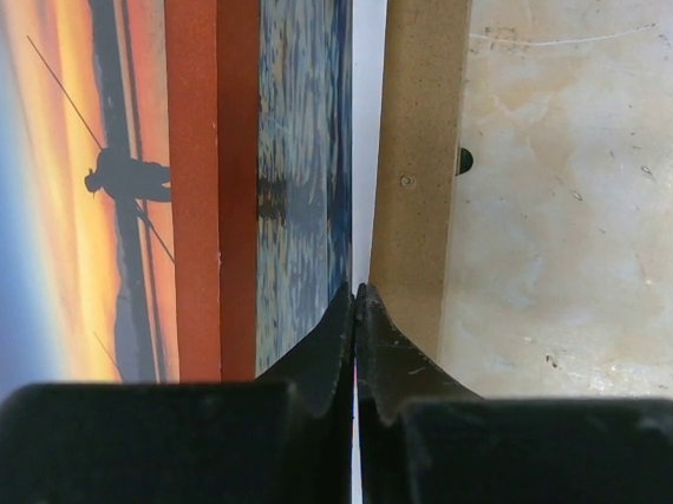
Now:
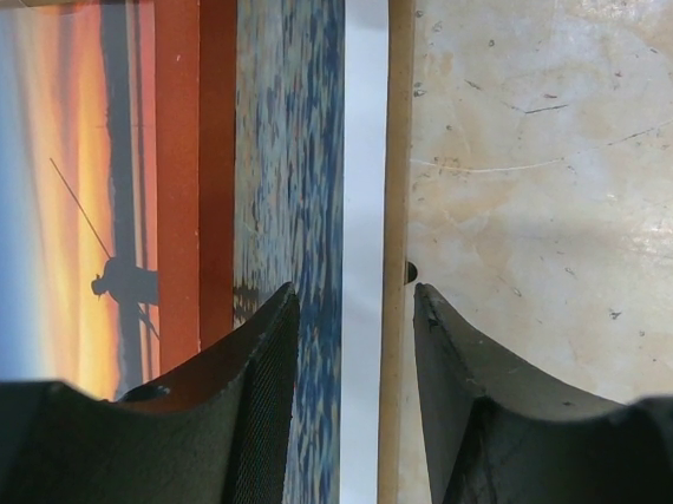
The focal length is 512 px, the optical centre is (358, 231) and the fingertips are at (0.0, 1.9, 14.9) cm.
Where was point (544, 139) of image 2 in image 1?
[631, 0]
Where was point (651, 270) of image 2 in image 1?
out of view
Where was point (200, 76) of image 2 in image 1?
out of view
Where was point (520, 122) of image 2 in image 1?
out of view
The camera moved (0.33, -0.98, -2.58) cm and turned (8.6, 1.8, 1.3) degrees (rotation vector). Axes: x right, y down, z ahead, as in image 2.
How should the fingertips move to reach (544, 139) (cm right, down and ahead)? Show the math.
Same point in image 1: (631, 0)
Lens distortion: small
Corrected for the turn = (631, 0) rotated by (-8.6, -1.8, -1.3) degrees = (593, 85)
Disparity in y = 85 - 139 = -54 px
Pixels from centre = 85 - 231 = -146 px
Depth = (focal length * move down - pixels from centre * move ahead) / disparity = (512 * (-0.98) - (-146) * (-2.58)) / (-54) = (-501.76 - 376.68) / (-54) = -878.44 / (-54) = 16.3 cm
Right of the camera = (x - centre x) * depth / focal length = (544 - 358) * 16.3 / 512 = 5.9 cm
Down from the camera = (y - centre y) * depth / focal length = (139 - 231) * 16.3 / 512 = -2.9 cm
From the fingertips = (right, down, depth) - fingertips = (5.9, -2.9, 16.3) - (0.0, 1.9, 14.9) = (5.9, -4.8, 1.4) cm
If I closed now, would that point be between the fingertips? no
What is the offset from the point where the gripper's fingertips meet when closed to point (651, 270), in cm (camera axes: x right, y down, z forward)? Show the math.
Same point in image 1: out of view, so can't triangulate
Estimated depth ≈ 14.8 cm
Right of the camera = (x - centre x) * depth / focal length = (651 - 358) * 14.8 / 512 = 8.5 cm
Down from the camera = (y - centre y) * depth / focal length = (270 - 231) * 14.8 / 512 = 1.1 cm
From the fingertips = (right, down, depth) - fingertips = (8.5, 1.1, 14.8) - (0.0, 1.9, 14.9) = (8.5, -0.8, -0.1) cm
If I closed now, would that point be between the fingertips? no
